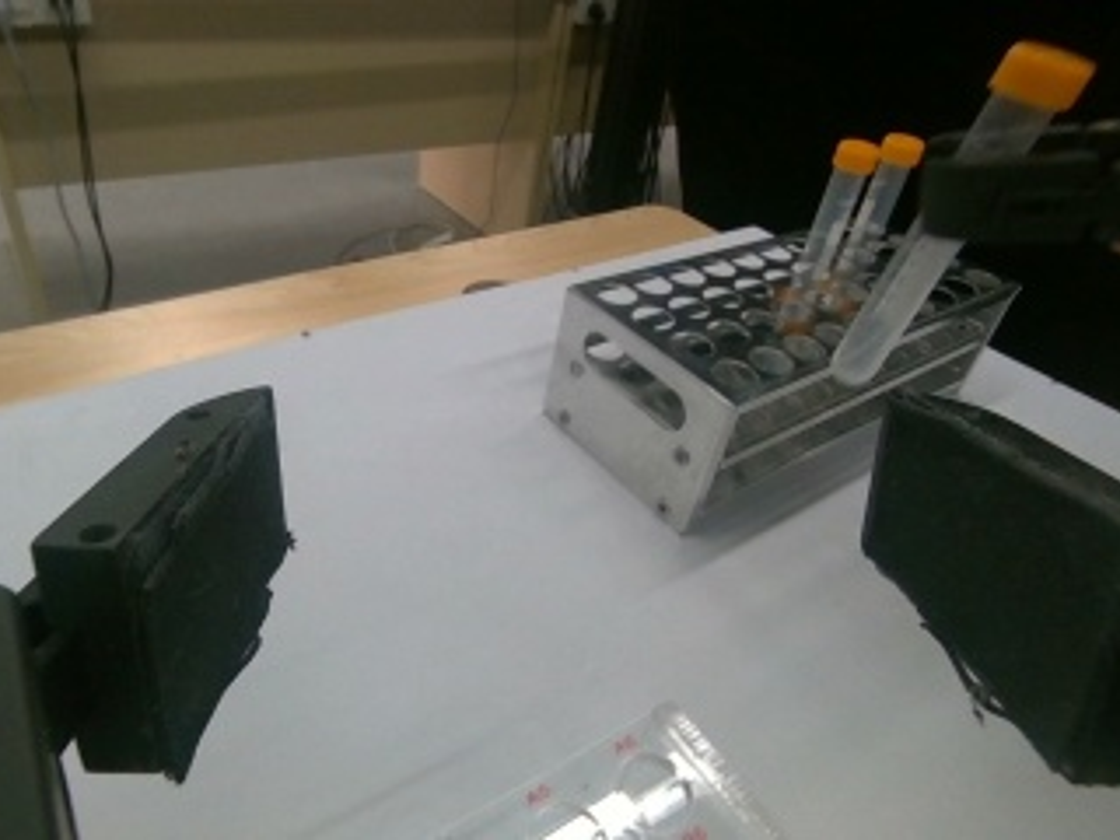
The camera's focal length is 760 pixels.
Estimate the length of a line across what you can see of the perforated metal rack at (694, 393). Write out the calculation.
Physical span ≈ 12.1 cm
Edges: (723, 239), (828, 441)
Apparent span = √((828 - 723)² + (441 - 239)²) = 228 px
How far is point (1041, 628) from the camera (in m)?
0.07
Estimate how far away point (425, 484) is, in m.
0.34
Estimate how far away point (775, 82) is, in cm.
129.6
